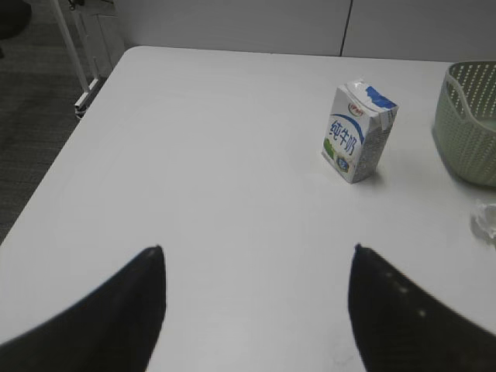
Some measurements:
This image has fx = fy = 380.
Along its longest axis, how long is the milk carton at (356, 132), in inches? ~4.6in
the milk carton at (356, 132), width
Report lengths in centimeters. ~7.4cm
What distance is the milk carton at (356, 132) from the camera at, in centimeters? ~43.6cm
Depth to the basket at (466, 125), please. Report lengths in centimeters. ~43.4cm
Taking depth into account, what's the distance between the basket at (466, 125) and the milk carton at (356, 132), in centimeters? ~12.4cm
